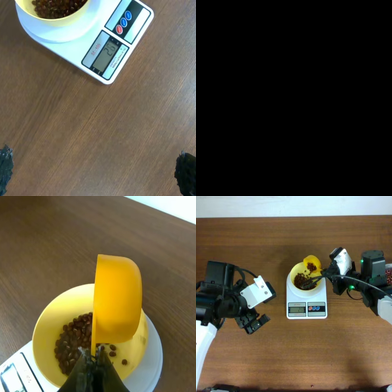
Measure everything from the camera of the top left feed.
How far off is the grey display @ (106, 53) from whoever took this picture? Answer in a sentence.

The depth is 11.6 inches.

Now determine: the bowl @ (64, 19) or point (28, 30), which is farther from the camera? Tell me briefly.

Point (28, 30), by depth.

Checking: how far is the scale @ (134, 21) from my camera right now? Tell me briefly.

Depth: 11.8 inches.

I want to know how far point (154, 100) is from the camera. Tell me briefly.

Estimated at 12.0 inches.

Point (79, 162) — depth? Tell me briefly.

Depth: 11.8 inches.

